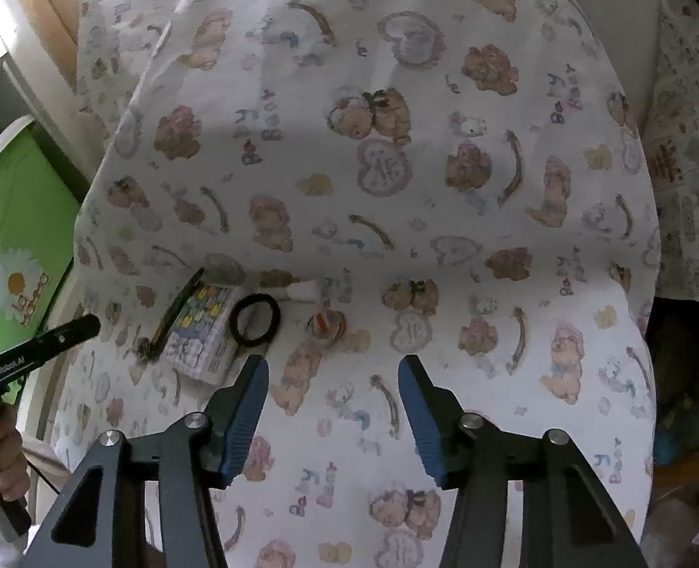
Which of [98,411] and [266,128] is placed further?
[98,411]

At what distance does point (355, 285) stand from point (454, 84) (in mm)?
143

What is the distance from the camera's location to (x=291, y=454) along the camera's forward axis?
0.525 feet

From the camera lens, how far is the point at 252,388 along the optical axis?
97mm

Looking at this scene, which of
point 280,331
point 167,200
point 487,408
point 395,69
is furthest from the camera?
point 280,331

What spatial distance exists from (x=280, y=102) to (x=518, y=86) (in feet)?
0.40

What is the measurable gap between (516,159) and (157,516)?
1.085ft

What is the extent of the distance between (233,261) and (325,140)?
125 mm

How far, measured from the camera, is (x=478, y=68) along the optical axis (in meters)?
0.12

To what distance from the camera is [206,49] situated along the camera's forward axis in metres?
0.12

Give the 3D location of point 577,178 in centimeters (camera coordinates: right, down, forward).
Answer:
(13.0, -5.9, 13.1)

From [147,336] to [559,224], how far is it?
349mm

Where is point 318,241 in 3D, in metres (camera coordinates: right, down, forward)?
(-0.019, -0.026, 0.184)

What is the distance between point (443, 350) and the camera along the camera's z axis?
172mm

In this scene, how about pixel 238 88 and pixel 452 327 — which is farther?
pixel 452 327

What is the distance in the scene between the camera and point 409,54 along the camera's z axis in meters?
0.12

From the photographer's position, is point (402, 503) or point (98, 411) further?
point (98, 411)

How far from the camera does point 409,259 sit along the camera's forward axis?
19.0 centimetres

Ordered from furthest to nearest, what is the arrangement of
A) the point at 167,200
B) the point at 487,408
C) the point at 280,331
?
the point at 280,331 → the point at 167,200 → the point at 487,408

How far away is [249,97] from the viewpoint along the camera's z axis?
121 mm

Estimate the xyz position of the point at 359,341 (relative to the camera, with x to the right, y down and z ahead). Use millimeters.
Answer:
(7, 36, 190)

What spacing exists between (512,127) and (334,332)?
16.1 centimetres

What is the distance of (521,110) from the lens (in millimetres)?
122
